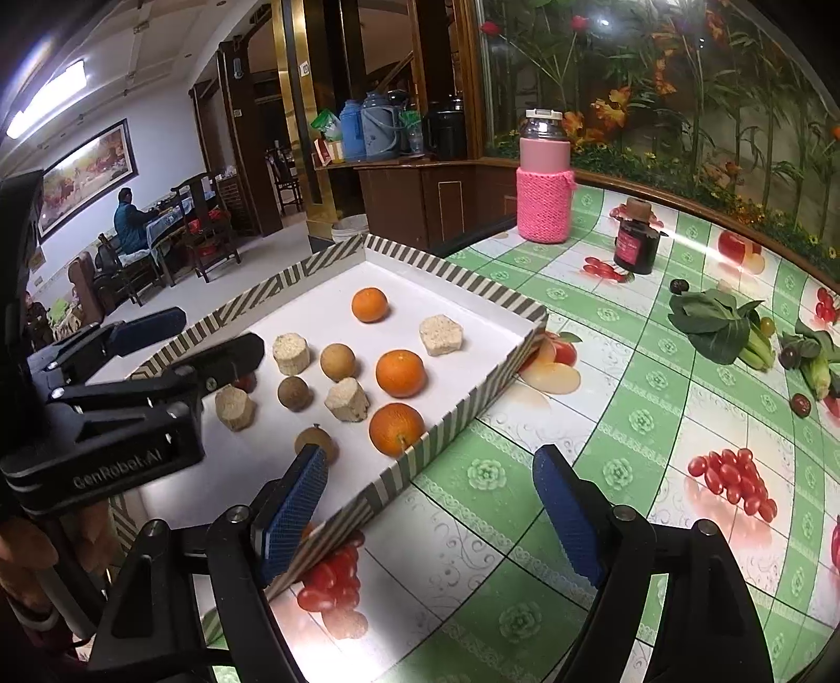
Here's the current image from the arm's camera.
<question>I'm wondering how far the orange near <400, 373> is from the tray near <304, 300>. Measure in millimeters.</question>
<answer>Approx. 163 mm</answer>
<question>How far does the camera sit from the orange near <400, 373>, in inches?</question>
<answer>Approx. 8.0 in</answer>
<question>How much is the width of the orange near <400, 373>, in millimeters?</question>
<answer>Approx. 31 mm</answer>
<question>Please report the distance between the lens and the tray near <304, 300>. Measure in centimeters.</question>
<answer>Approx. 30.5 cm</answer>
